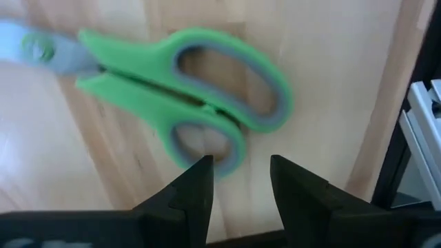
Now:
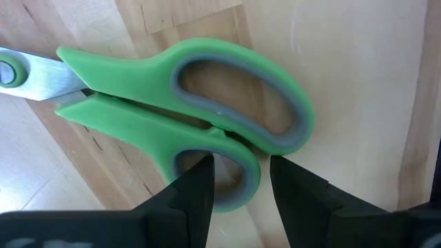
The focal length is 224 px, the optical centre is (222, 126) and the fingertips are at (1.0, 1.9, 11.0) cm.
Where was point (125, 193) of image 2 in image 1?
[114, 155]
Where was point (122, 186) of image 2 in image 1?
[113, 148]
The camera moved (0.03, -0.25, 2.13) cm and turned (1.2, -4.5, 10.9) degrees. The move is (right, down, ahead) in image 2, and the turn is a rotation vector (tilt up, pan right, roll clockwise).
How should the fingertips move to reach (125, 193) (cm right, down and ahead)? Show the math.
In image 1: (114, 155)
Lens distortion: small
Without the rotation = (114, 155) rotated by (-1.2, 4.5, -10.9) degrees = (142, 176)
Shift in x = 142 - 125 = 17 px
Pixels from centre = 142 - 222 = -80 px
Depth = (focal length * move right - pixels from centre * move ahead) / shift = (224 * 0.03 - (-80) * 2.13) / 17 = (6.72 - (-170.4)) / 17 = 177.12 / 17 = 10.4 cm
Right of the camera = (x - centre x) * depth / focal length = (125 - 222) * 10.4 / 224 = -4.5 cm
Down from the camera = (y - centre y) * depth / focal length = (193 - 126) * 10.4 / 224 = 3.1 cm
From the fingertips = (right, down, depth) - fingertips = (-4.5, 3.1, 10.4) - (1.0, 1.9, 11.0) = (-5.5, 1.2, -0.6) cm
If I closed now, would that point be between the fingertips? no
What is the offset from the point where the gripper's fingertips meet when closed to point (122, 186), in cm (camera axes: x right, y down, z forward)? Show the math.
In image 1: (113, 148)
Lens distortion: small
Without the rotation = (113, 148) rotated by (-1.2, 4.5, -10.9) degrees = (140, 170)
Shift in x = 140 - 122 = 18 px
Pixels from centre = 140 - 222 = -82 px
Depth = (focal length * move right - pixels from centre * move ahead) / shift = (224 * 0.03 - (-82) * 2.13) / 18 = (6.72 - (-174.66)) / 18 = 181.38 / 18 = 10.1 cm
Right of the camera = (x - centre x) * depth / focal length = (122 - 222) * 10.1 / 224 = -4.5 cm
Down from the camera = (y - centre y) * depth / focal length = (186 - 126) * 10.1 / 224 = 2.7 cm
From the fingertips = (right, down, depth) - fingertips = (-4.5, 2.7, 10.1) - (1.0, 1.9, 11.0) = (-5.5, 0.8, -0.9) cm
If I closed now, would that point be between the fingertips? no
